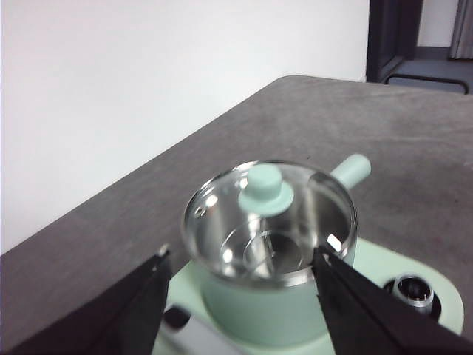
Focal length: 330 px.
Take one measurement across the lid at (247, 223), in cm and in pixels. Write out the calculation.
Actual size ≈ 15.4 cm
Edges: (183, 223), (355, 223)
Apparent size = 355 - 183 = 172 px
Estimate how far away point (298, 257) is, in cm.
33.5
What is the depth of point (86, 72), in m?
0.557
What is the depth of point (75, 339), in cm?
7.2
